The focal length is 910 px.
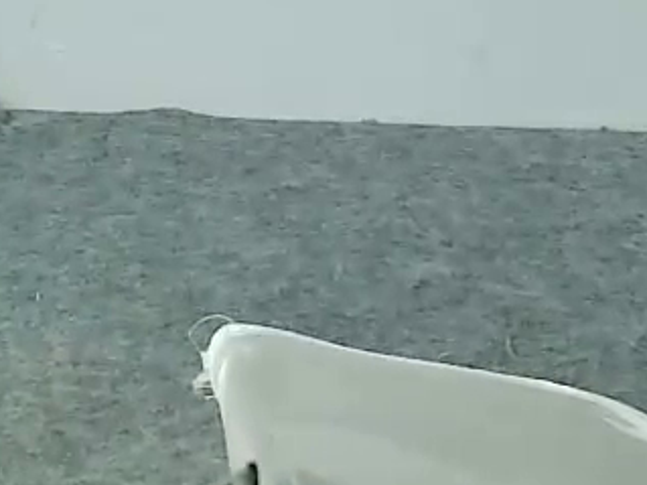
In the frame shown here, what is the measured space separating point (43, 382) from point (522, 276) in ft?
0.747

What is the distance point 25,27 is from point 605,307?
382 mm

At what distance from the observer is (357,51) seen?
0.561m

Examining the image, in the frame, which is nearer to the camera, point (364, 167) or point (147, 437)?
point (147, 437)

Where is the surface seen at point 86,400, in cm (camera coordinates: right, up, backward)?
(-10.1, -6.7, -38.9)

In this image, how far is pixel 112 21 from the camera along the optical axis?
0.572 metres

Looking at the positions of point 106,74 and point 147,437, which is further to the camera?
point 106,74

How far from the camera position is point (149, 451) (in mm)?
366

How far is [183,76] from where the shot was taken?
1.921 ft

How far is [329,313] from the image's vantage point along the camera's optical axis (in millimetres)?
431

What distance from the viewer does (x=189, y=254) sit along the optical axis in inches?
18.23

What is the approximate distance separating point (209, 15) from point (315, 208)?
14.8 cm

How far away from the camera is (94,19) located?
572 mm

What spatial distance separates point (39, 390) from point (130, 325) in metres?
0.052

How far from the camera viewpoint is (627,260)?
1.478 ft

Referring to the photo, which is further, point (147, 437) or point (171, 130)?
point (171, 130)

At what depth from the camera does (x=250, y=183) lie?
0.511m

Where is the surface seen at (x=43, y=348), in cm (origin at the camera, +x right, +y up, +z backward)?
(-12.6, -4.8, -41.4)

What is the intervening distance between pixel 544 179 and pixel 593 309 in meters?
0.103

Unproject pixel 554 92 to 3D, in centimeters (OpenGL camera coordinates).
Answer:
(14.0, 9.0, -56.3)

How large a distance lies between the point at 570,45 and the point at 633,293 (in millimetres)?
178
